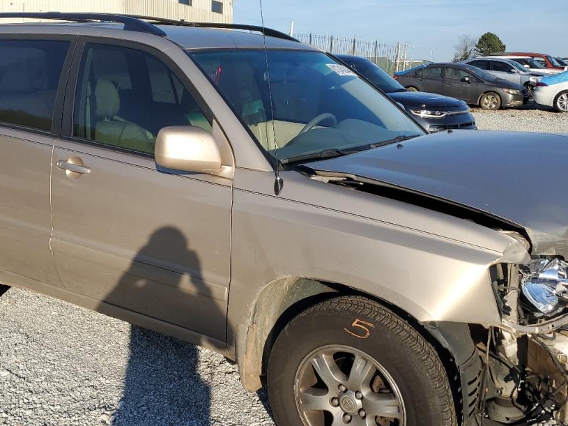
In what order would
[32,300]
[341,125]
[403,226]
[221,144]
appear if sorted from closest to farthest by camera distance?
[403,226] < [221,144] < [341,125] < [32,300]

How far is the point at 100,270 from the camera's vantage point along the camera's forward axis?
146 inches

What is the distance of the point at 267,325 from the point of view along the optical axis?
10.7 ft

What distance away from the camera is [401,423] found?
2.83 meters

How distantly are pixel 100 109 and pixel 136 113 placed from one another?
0.80 ft

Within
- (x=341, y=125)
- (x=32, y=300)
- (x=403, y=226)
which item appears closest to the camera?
(x=403, y=226)

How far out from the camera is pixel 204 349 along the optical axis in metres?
4.35

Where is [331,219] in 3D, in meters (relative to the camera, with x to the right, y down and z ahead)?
(0.20, 0.03, 2.89)

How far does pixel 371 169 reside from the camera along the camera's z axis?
3.11 m

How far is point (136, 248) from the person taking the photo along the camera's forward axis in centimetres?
352

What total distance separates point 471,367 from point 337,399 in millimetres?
590

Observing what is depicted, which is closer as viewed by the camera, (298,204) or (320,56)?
(298,204)

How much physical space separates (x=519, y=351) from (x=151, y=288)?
1.80 meters

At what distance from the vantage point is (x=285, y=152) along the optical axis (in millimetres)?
3350

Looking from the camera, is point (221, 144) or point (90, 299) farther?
point (90, 299)

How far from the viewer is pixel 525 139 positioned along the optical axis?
383 centimetres

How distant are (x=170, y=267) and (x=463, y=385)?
1.50 metres

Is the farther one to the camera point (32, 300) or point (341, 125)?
point (32, 300)

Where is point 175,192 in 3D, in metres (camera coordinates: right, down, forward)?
(-0.53, -0.10, 3.34)

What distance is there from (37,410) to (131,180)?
4.42ft

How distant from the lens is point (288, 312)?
10.6 ft

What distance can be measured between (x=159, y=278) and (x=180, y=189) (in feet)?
1.61

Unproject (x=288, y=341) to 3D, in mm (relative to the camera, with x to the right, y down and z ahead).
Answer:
(21, 575, 3059)
